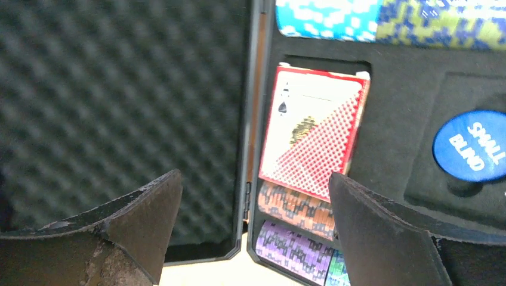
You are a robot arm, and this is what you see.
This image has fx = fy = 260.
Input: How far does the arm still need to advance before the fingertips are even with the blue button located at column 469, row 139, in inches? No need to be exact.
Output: roughly 1 in
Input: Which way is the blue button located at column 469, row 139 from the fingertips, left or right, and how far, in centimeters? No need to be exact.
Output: right: 14 cm
